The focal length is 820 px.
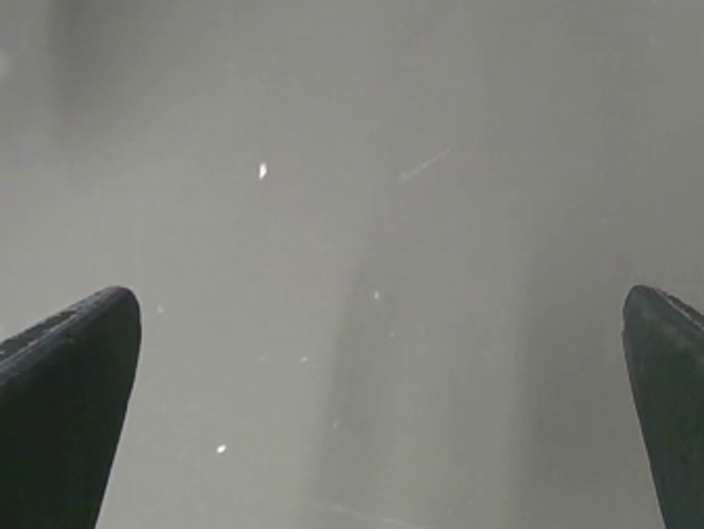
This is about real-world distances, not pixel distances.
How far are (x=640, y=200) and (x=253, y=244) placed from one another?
148mm

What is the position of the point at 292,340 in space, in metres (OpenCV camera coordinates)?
(-0.021, 0.027, 0.297)

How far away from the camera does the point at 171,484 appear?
0.310m

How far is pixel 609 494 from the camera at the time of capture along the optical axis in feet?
0.739

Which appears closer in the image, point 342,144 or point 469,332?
point 469,332

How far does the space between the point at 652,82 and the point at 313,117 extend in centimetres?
13.2

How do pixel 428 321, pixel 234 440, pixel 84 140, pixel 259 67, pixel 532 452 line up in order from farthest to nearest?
pixel 84 140
pixel 259 67
pixel 234 440
pixel 428 321
pixel 532 452

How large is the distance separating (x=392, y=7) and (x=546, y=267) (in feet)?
0.418

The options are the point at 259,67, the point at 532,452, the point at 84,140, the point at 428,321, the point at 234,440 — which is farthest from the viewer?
the point at 84,140

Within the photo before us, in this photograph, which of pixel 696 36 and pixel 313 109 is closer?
pixel 696 36

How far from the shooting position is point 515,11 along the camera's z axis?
283mm

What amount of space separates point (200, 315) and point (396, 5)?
143 millimetres

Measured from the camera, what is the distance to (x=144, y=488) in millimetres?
316

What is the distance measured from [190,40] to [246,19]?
0.107 ft

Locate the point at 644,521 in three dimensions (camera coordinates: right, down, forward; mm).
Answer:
(78, 68, 219)

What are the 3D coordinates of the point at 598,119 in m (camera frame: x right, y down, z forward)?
(0.079, -0.046, 0.255)

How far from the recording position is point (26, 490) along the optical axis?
10.8 centimetres

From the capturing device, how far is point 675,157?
0.238m

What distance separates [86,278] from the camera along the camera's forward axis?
0.366m

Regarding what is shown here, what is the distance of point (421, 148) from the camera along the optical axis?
0.289 metres

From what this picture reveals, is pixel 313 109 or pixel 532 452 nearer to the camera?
pixel 532 452

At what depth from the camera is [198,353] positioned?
0.319 meters
